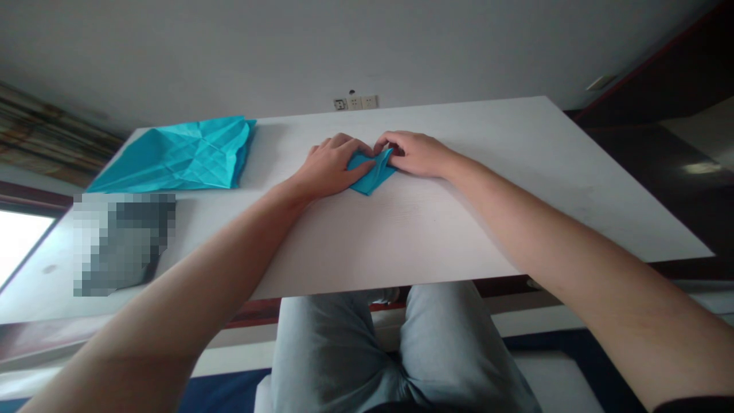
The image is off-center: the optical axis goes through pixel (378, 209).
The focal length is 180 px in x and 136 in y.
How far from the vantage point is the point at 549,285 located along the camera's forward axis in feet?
0.626

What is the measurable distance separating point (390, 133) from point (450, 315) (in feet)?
1.443

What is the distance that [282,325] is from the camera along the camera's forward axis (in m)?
0.365

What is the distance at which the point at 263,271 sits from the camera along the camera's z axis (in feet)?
0.702

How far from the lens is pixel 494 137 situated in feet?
1.100

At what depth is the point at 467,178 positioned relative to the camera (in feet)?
0.755

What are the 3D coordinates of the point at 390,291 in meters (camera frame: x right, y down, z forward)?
(0.047, 0.428, 0.702)

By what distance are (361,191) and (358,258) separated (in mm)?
129

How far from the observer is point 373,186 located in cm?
27.6

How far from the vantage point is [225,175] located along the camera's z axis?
0.957 feet

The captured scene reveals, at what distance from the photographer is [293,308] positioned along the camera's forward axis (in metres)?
0.370

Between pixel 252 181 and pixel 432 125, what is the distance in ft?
1.186

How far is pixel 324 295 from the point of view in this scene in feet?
1.272

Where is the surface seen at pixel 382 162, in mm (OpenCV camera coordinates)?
(6, -96, 275)

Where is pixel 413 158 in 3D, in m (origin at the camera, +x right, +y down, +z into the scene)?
(0.051, -0.098, 0.259)

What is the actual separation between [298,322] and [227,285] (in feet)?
0.803

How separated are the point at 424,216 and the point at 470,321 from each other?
0.960 feet
